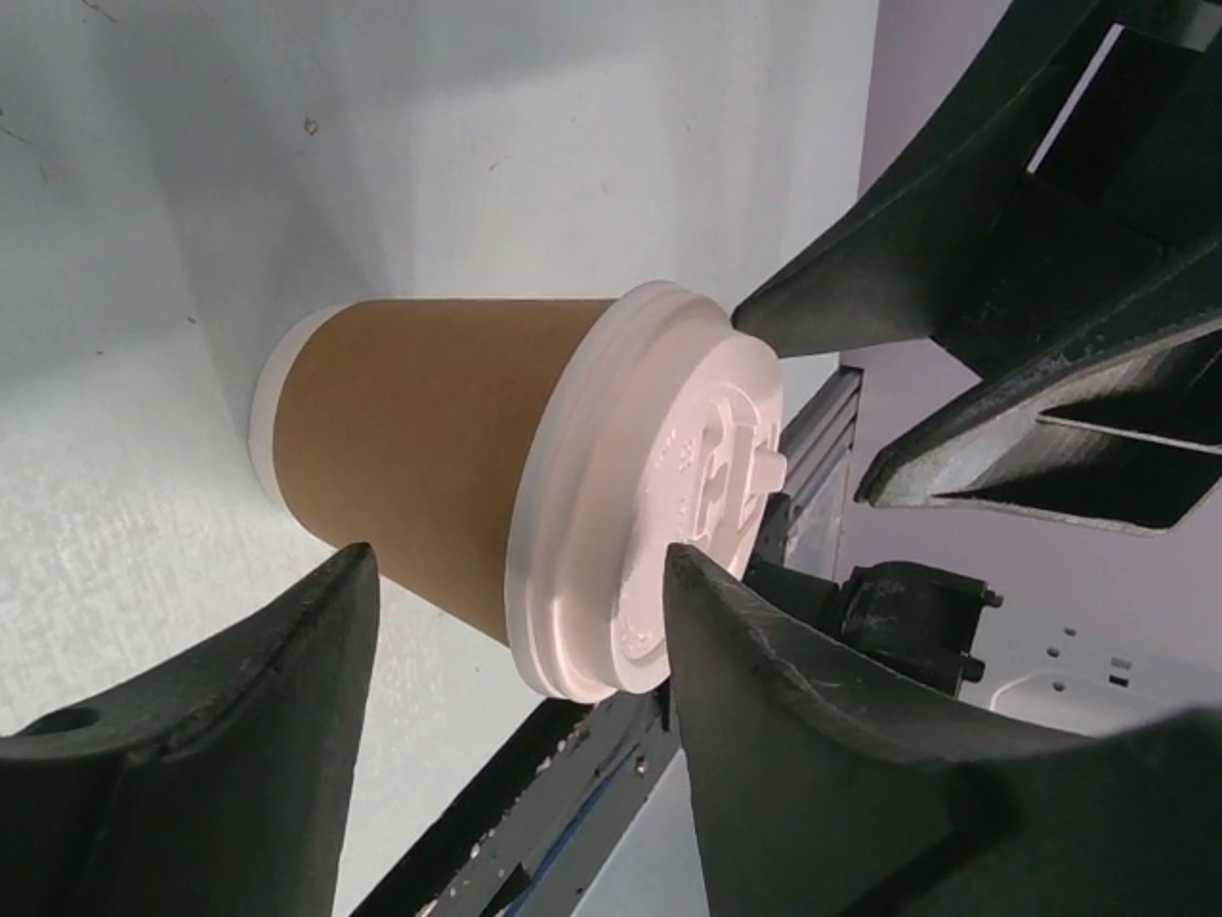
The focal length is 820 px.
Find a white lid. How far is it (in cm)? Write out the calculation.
Position in the image: (655, 469)
Opposite edges: (551, 694), (724, 313)
Span in pixels = √((724 - 551)² + (694 - 313)²) = 418 px
Real span ≈ 8.3 cm
Distance from the camera = focal length × real span / span in pixels = 820 × 8.3 / 418 = 16.3 cm
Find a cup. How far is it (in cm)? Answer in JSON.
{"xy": [514, 438], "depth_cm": 14.8}
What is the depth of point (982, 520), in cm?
74.4
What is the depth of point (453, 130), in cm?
23.8
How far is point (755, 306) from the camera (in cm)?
19.6
